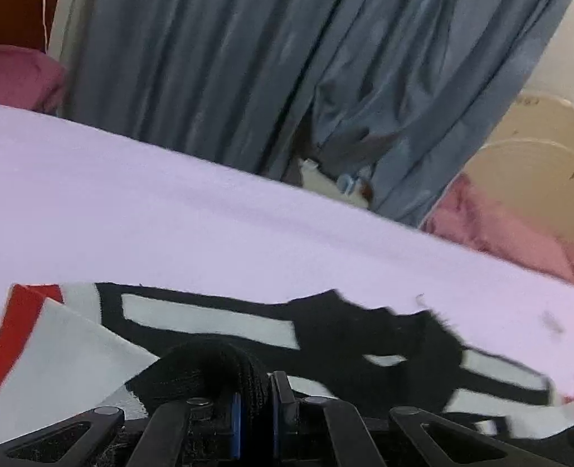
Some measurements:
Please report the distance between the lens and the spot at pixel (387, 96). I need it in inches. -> 51.6
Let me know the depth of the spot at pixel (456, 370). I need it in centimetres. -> 30.5
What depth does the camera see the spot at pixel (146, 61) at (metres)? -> 1.240
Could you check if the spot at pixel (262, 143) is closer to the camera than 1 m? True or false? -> False
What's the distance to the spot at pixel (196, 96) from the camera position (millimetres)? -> 1330
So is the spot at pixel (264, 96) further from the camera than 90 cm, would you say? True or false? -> True
